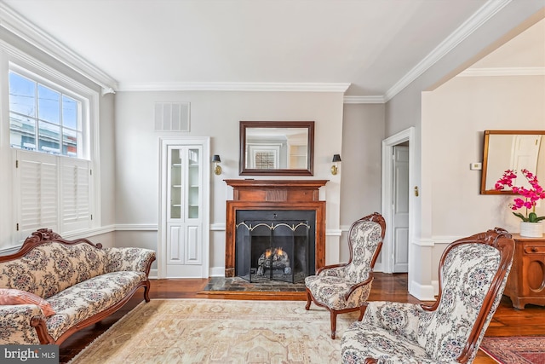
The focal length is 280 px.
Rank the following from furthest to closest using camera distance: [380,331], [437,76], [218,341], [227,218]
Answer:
[227,218] → [437,76] → [218,341] → [380,331]

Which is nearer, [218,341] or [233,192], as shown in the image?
[218,341]

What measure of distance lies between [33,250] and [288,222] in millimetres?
2936

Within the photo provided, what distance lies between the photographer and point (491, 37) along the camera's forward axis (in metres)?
2.39

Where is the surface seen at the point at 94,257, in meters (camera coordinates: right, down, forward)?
(-2.01, 0.85, 3.14)

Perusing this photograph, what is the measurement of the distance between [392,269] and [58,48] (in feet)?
18.1

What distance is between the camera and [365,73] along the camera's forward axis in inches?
150

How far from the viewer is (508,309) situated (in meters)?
3.22

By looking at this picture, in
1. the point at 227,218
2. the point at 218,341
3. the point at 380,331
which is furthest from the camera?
the point at 227,218

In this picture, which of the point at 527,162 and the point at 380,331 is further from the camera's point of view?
the point at 527,162

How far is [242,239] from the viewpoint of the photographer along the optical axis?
4215 mm

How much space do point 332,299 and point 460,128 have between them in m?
2.87

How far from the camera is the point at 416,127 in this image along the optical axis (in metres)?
3.64

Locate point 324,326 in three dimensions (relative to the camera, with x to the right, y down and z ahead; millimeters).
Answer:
(528, 1461, 2795)

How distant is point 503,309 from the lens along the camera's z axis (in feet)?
10.6

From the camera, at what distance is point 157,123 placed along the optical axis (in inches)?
171

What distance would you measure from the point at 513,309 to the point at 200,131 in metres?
4.67

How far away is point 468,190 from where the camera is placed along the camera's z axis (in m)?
3.70

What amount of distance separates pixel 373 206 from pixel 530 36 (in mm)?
2809

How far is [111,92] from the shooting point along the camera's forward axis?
165 inches

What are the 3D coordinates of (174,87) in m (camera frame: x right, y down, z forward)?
(-1.52, -1.46, 4.28)

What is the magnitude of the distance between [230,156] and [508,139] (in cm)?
380

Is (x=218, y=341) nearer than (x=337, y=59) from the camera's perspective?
Yes
